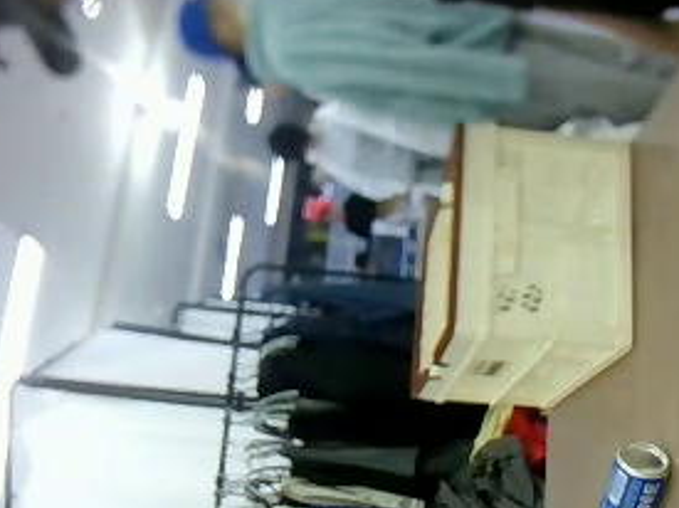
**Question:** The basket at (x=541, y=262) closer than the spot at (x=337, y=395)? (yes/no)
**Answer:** Yes

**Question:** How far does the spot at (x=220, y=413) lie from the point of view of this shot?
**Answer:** 2.38 metres

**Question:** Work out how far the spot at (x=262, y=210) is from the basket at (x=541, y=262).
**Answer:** 3.13 metres

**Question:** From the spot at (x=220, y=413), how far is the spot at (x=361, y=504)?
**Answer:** 0.59 metres

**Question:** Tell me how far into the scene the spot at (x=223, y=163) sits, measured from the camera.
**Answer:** 4.05 metres

